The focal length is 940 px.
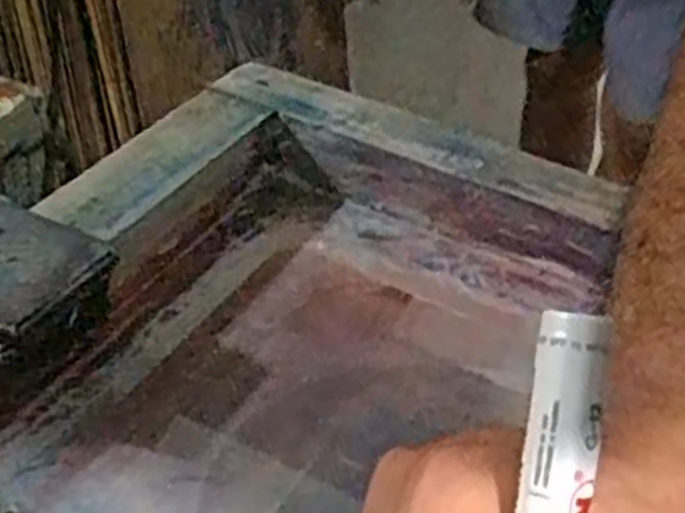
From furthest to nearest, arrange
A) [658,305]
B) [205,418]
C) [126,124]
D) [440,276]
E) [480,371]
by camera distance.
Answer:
[126,124]
[440,276]
[480,371]
[205,418]
[658,305]

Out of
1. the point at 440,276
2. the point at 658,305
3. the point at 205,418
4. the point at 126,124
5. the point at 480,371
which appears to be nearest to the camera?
the point at 658,305

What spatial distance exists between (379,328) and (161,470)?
10.4 cm

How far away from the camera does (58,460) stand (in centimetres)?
29.3

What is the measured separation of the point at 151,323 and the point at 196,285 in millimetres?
29

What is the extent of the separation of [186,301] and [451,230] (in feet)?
0.388

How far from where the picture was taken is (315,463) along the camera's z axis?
0.305 m

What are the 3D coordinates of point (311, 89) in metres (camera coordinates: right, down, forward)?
(-0.014, -0.076, 0.429)

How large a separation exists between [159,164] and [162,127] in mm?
25

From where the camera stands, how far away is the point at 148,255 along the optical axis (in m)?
0.365

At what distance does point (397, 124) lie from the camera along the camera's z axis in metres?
0.414

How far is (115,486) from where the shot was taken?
0.288 meters

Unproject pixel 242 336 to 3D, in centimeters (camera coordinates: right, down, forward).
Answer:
(-3.7, 2.9, 34.7)

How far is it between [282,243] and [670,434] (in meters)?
0.196

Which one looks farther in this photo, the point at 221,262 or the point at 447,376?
the point at 221,262

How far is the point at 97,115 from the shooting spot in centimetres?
132.7

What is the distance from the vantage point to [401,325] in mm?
364

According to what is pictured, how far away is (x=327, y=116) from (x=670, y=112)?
0.470 feet

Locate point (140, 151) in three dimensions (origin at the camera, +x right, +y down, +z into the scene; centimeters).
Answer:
(-8.2, -4.3, 37.8)

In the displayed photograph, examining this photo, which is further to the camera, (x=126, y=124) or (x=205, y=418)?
(x=126, y=124)

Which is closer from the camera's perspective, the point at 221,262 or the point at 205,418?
the point at 205,418

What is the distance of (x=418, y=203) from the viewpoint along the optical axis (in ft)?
1.332

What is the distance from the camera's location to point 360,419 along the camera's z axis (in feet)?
1.059
